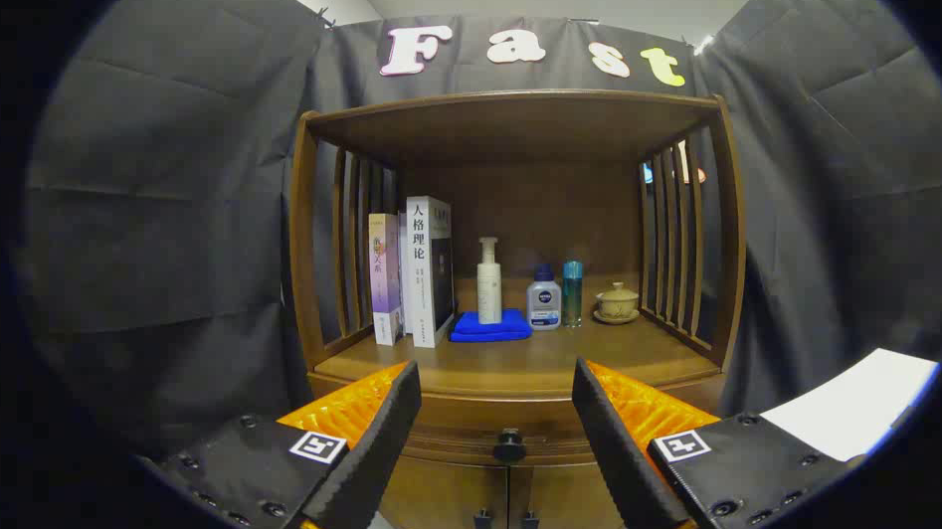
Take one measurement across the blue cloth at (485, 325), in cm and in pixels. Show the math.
Actual size ≈ 12.5 cm
Endpoints: (453, 328), (526, 323)
Size in pixels = sqrt((526 - 453)^2 + (328 - 323)^2) = 73 px
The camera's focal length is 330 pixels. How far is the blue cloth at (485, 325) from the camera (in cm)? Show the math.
Distance from the camera = focal length * actual size / size in pixels = 330 * 12.5 / 73 = 56.5 cm
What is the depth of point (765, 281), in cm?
84.2
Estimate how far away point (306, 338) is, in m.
0.352
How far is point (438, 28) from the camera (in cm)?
102.6
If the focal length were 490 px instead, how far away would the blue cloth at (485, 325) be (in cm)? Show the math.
Distance from the camera = focal length * actual size / size in pixels = 490 * 12.5 / 73 = 83.9 cm
